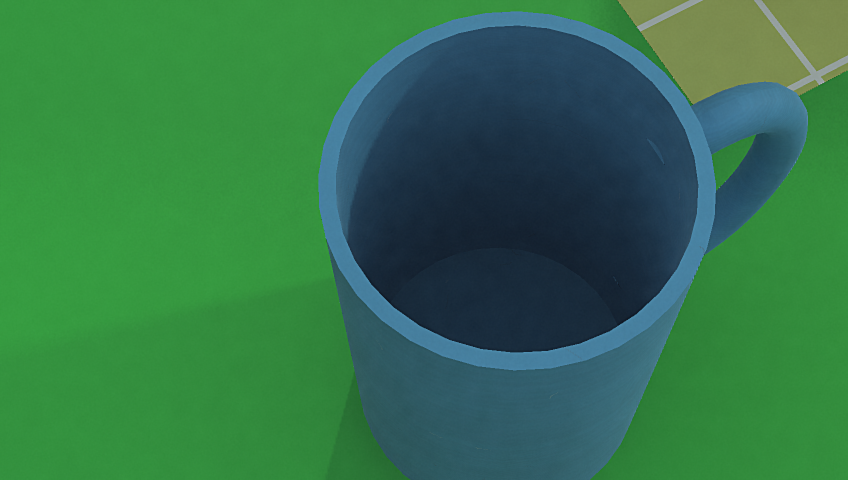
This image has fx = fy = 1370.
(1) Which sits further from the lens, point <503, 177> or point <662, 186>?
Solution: point <503, 177>
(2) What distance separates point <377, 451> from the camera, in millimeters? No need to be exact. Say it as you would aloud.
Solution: three hundred twenty-five millimetres
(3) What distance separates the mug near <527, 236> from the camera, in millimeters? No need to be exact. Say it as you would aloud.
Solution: three hundred thirty-two millimetres
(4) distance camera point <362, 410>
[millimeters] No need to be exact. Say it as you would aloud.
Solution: three hundred twenty-nine millimetres
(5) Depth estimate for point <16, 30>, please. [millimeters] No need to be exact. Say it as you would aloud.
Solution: three hundred seventy-four millimetres
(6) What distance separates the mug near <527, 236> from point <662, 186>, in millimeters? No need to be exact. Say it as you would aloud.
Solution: seventy-five millimetres
